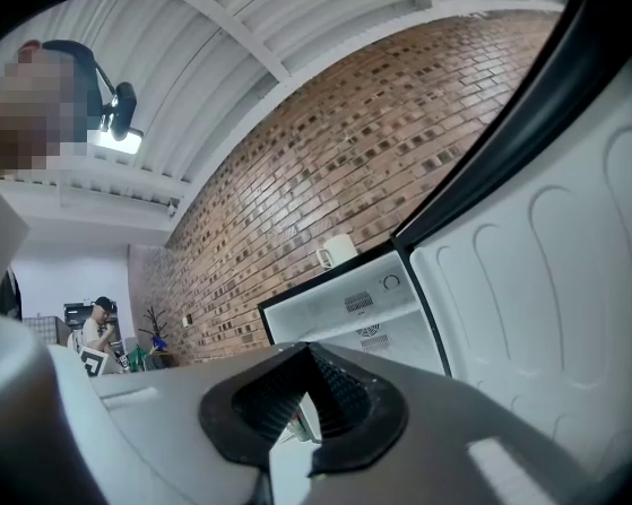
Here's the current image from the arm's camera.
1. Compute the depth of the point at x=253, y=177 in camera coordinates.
1.012 m
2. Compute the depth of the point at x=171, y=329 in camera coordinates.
1.628 m
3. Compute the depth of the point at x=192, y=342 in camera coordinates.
1.317 m
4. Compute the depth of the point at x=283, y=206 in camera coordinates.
0.882 m
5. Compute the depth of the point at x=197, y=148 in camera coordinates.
1.365 m
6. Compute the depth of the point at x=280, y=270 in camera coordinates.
0.858 m
